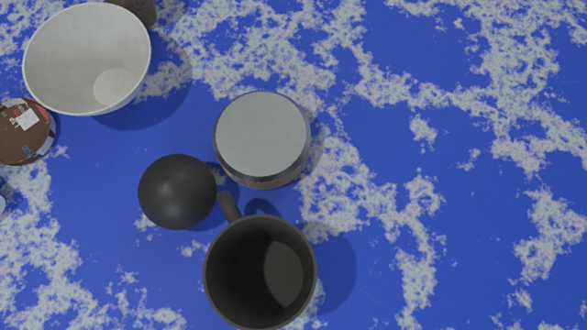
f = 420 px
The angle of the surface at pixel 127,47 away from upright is 33°.
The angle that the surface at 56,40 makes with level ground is 63°.
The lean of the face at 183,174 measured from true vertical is 65°.
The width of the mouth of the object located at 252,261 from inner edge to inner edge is 7.1 centimeters.
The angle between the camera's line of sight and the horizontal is 73°.
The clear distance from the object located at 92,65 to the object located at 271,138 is 6.8 centimeters.
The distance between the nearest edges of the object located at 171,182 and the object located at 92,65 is 5.5 centimeters.
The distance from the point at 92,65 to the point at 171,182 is 17.4 centimeters.
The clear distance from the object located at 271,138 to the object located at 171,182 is 1.0 centimeters.
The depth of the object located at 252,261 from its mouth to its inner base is 8.1 centimeters.
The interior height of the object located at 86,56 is 5.5 centimeters.
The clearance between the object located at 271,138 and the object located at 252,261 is 1.9 centimeters.
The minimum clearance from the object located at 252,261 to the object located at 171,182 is 0.8 centimeters.
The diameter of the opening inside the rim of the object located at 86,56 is 10.5 centimeters.
